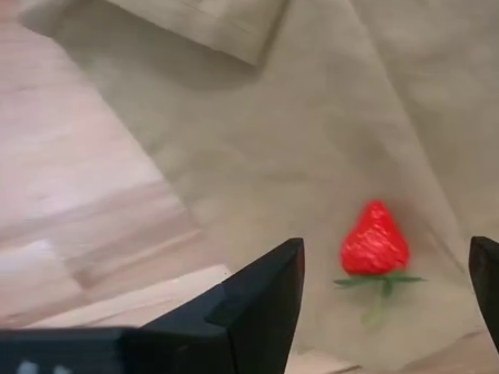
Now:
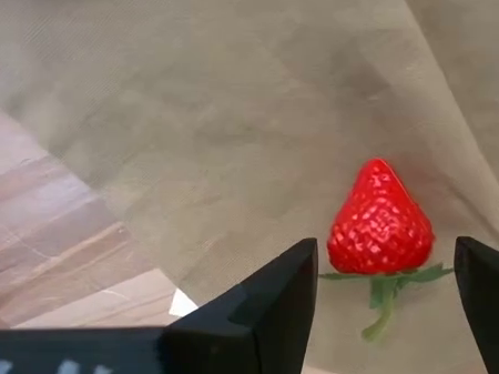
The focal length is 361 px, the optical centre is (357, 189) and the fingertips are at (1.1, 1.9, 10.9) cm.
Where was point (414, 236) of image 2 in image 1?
[397, 249]
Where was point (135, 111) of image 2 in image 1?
[222, 158]
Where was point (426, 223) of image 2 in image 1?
[406, 245]
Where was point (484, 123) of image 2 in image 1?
[447, 183]
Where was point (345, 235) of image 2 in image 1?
[351, 248]
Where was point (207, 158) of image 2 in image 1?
[266, 190]
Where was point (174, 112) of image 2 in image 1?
[246, 160]
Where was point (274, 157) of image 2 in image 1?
[311, 192]
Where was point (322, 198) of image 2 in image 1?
[338, 222]
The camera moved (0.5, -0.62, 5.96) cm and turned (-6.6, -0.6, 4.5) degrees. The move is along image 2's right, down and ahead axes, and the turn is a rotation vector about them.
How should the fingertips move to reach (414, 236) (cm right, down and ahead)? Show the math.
Match in image 1: (397, 249)
Lens distortion: small
With the camera's turn undone = (397, 249) rotated by (6.6, 0.6, -4.5) degrees = (403, 204)
Disparity in y = 204 − 236 = -32 px
Pixels from centre = 204 − 189 = 15 px
Depth = (focal length × move down − pixels from centre × move ahead) / disparity = (361 × (-0.62) − 15 × 5.96) / (-32) = (-223.82 − 89.4) / (-32) = -313.22 / (-32) = 9.8 cm
Right of the camera = (x − centre x) × depth / focal length = (414 − 357) × 9.8 / 361 = 1.5 cm
Down from the camera = (y − centre y) × depth / focal length = (236 − 189) × 9.8 / 361 = 1.3 cm
From the fingertips = (right, down, depth) − fingertips = (1.5, 1.3, 9.8) − (1.1, 1.9, 10.9) = (0.4, -0.6, -1.1) cm
If I closed now, would that point be between the fingertips? yes
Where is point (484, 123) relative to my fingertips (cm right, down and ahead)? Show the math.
Match in image 1: (447, 183)
Lens distortion: small
With the camera's turn undone = (447, 183) rotated by (6.6, 0.6, -4.5) degrees = (450, 134)
Disparity in x = 450 − 484 = -34 px
Pixels from centre = 450 − 357 = 93 px
Depth = (focal length × move right − pixels from centre × move ahead) / disparity = (361 × 0.5 − 93 × 5.96) / (-34) = (180.5 − 554.28) / (-34) = -373.78 / (-34) = 11.0 cm
Right of the camera = (x − centre x) × depth / focal length = (484 − 357) × 11.0 / 361 = 3.9 cm
Down from the camera = (y − centre y) × depth / focal length = (123 − 189) × 11.0 / 361 = -2.0 cm
From the fingertips = (right, down, depth) − fingertips = (3.9, -2.0, 11.0) − (1.1, 1.9, 10.9) = (2.8, -3.9, 0.1) cm
If I closed now, would that point be between the fingertips? no
